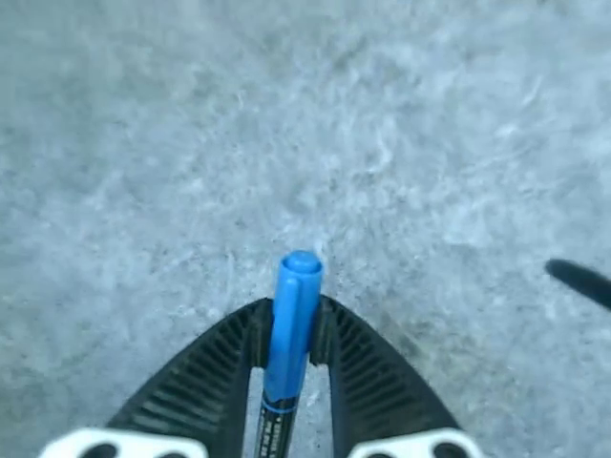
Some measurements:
**Question:** I want to know how far the surface at (89, 238) is from the camera.
**Answer:** ~0.165 m

**Question:** I want to know how far the surface at (178, 396) is from the camera.
**Answer:** ~0.086 m

**Question:** I want to know how far the surface at (162, 31) is from the camera.
**Answer:** ~0.134 m

**Question:** I want to know how far the surface at (407, 289) is from the camera.
**Answer:** ~0.158 m

**Question:** I want to know how far the surface at (133, 239) is from the camera.
**Answer:** ~0.164 m

